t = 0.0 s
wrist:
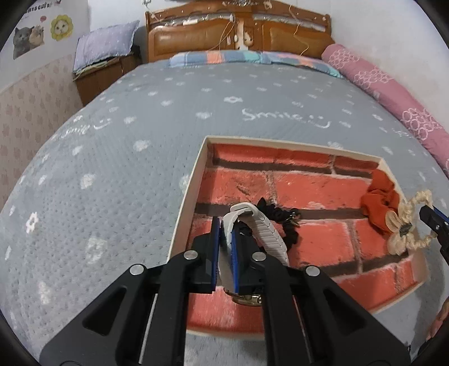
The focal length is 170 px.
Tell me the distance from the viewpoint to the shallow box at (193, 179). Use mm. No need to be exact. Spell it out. two hundred millimetres
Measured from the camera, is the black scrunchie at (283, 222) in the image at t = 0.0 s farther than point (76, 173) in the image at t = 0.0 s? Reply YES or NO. NO
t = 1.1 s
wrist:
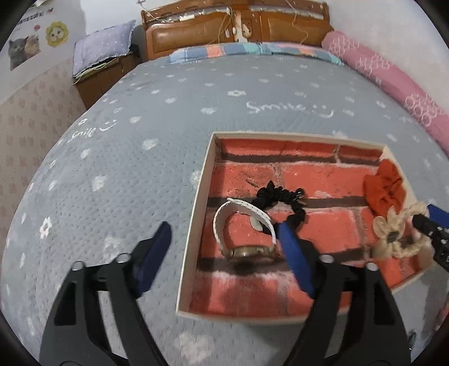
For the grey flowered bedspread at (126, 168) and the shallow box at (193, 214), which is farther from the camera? the grey flowered bedspread
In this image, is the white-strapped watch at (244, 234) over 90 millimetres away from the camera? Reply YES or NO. YES
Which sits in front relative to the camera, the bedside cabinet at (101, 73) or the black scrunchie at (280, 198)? the black scrunchie
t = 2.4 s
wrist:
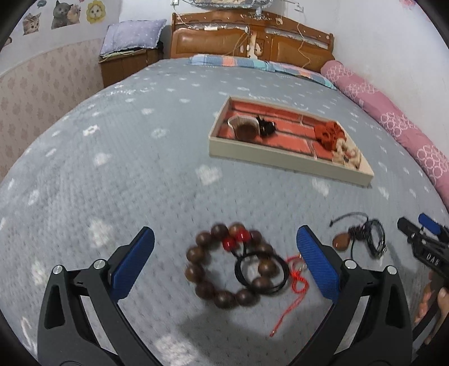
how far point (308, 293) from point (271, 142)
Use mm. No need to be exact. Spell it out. two hundred eighty-one millimetres
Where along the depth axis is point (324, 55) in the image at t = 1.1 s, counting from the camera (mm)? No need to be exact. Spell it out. eight hundred seventy-five millimetres
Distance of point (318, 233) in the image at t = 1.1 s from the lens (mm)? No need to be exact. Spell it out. one hundred seventy-six millimetres
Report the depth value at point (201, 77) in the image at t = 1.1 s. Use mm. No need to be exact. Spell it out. six hundred three millimetres
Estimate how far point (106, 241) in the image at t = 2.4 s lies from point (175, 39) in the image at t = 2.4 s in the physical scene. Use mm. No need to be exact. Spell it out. one thousand nine hundred nineteen millimetres
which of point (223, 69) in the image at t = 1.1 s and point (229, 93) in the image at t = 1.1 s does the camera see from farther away point (223, 69) in the image at t = 1.1 s
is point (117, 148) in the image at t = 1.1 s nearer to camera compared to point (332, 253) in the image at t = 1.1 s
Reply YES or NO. NO
